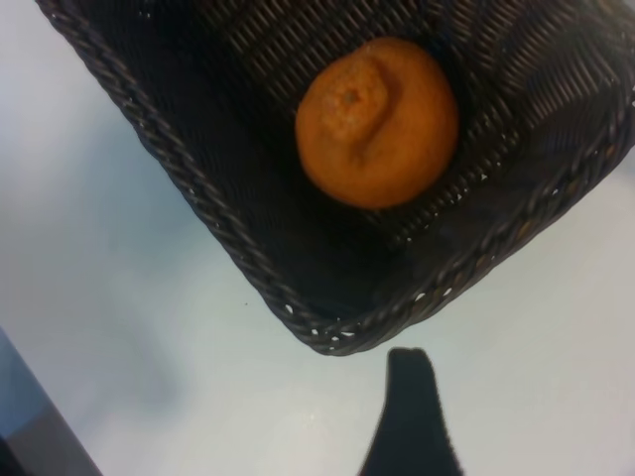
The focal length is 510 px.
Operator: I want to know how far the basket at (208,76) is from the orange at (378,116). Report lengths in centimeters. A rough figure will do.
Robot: 14 centimeters
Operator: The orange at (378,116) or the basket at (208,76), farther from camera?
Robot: the basket
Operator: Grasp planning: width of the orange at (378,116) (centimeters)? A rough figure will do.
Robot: 9 centimeters
